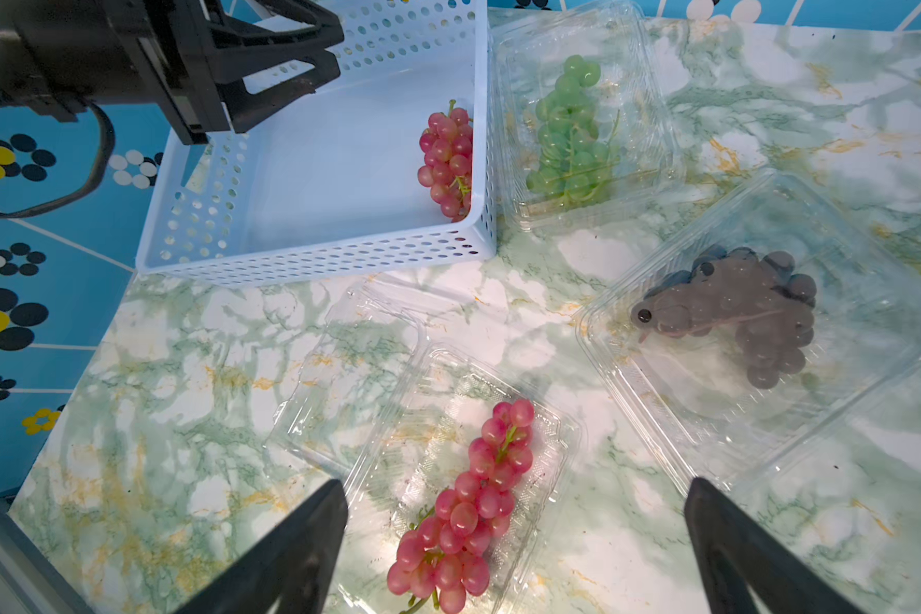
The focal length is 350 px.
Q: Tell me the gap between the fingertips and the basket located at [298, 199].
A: roughly 41.8 centimetres
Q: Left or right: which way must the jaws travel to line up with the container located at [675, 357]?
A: My answer: right.
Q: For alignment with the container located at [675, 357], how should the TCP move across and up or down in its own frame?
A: Go 12.9 centimetres to the right and 6.9 centimetres down.
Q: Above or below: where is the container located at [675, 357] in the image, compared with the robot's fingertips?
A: In the image, the container located at [675, 357] is above the robot's fingertips.
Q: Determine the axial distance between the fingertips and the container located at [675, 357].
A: Approx. 16.1 centimetres.
